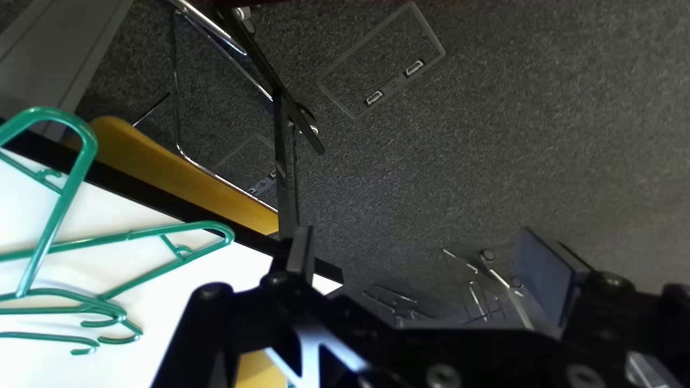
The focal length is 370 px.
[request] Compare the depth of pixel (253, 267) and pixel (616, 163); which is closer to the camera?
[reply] Pixel (253, 267).
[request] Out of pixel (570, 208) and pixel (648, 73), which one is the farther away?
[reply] Pixel (570, 208).
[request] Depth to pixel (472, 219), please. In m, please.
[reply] 1.83 m.
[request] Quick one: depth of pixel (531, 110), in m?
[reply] 1.36 m.
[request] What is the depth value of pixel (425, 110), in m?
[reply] 1.29 m.
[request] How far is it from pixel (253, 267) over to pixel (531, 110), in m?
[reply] 1.30 m.
